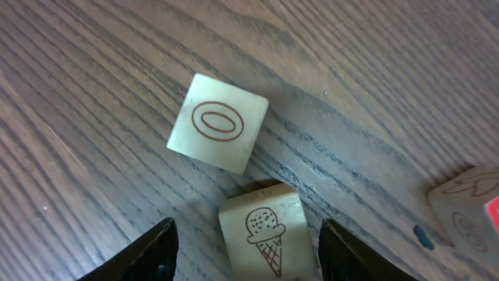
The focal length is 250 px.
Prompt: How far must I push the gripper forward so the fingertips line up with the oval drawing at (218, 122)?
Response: 14 mm or so.

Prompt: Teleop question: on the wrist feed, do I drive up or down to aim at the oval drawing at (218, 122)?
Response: Nudge it up.

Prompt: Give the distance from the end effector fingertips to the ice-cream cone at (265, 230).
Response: Around 9 mm, I'd say.

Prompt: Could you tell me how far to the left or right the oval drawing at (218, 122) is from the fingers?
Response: Estimate: 10 mm left.

